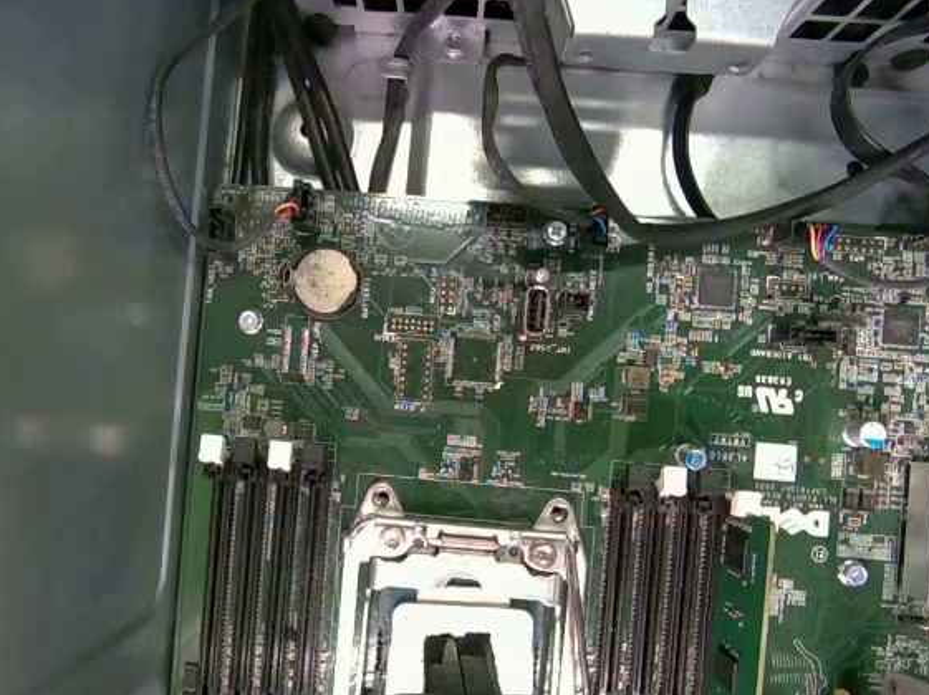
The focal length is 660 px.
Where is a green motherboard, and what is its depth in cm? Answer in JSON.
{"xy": [727, 406], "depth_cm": 20.5}
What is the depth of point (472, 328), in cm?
20.8
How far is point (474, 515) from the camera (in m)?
0.207
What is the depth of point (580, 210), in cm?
20.5
